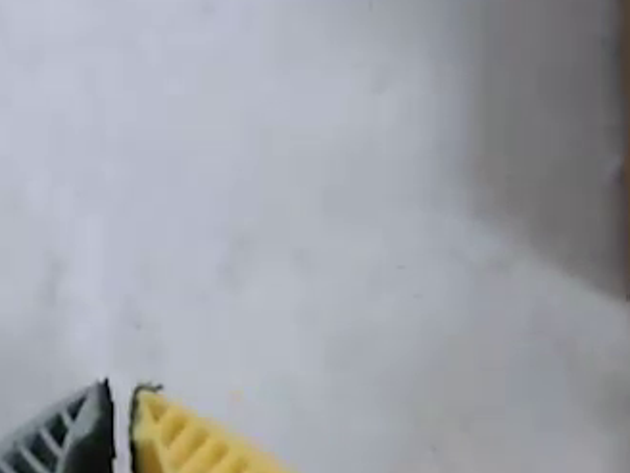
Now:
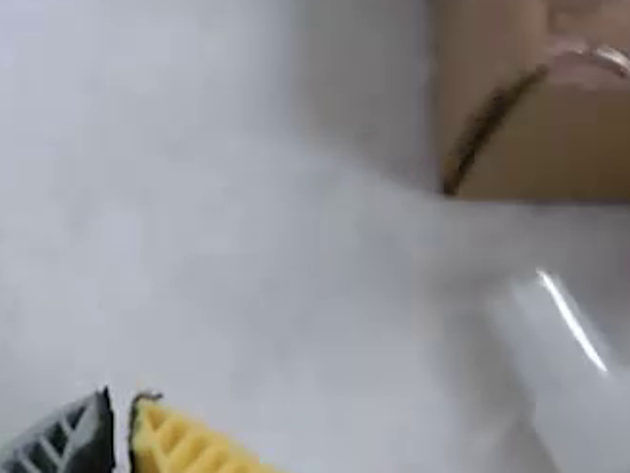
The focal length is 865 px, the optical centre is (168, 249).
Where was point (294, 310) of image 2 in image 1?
[454, 407]
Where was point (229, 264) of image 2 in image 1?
[384, 345]
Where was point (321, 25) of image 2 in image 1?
[502, 103]
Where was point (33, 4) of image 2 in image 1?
[196, 47]
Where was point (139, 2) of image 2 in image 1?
[307, 57]
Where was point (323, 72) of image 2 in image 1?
[502, 152]
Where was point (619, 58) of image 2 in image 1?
out of view
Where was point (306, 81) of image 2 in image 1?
[482, 159]
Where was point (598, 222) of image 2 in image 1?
out of view
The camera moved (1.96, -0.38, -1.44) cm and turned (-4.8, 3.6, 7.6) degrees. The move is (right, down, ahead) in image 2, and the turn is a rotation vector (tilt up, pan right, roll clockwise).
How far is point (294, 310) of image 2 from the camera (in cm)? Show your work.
In image 1: (454, 407)
Lens distortion: small
With the camera's turn undone = (454, 407) rotated by (4.8, -3.6, -7.6) degrees = (406, 297)
Disparity in x = 406 - 294 = 112 px
Pixels from centre = 406 - 168 = 238 px
Depth = (focal length * move right - pixels from centre * move ahead) / disparity = (865 * 1.96 - 238 * (-1.44)) / 112 = (1695.4 - (-342.72)) / 112 = 2038.12 / 112 = 18.2 cm
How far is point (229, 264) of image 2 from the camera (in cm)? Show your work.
In image 1: (384, 345)
Lens distortion: small
With the camera's turn undone = (384, 345) rotated by (4.8, -3.6, -7.6) degrees = (332, 246)
Disparity in x = 332 - 229 = 103 px
Pixels from centre = 332 - 168 = 164 px
Depth = (focal length * move right - pixels from centre * move ahead) / disparity = (865 * 1.96 - 164 * (-1.44)) / 103 = (1695.4 - (-236.16)) / 103 = 1931.56 / 103 = 18.8 cm
